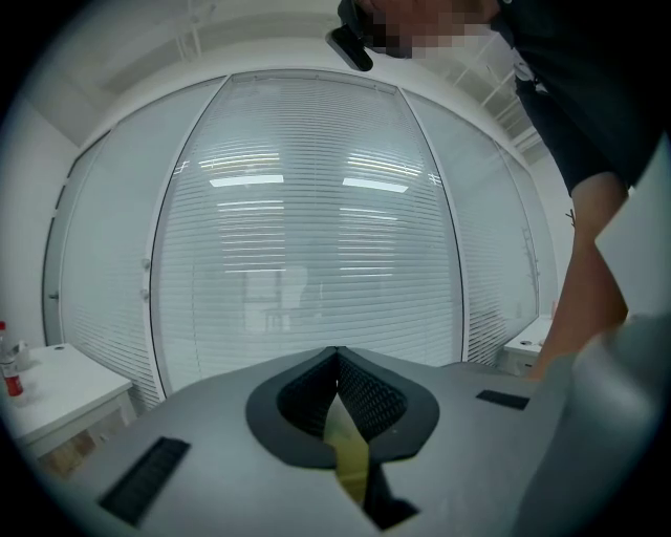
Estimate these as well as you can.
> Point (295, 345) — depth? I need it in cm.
39.9 centimeters
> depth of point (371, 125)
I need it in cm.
55.0 centimeters
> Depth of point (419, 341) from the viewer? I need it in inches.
18.2 inches
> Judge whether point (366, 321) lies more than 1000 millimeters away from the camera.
No
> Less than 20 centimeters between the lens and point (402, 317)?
No
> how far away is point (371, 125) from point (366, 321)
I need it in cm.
80.5 centimeters
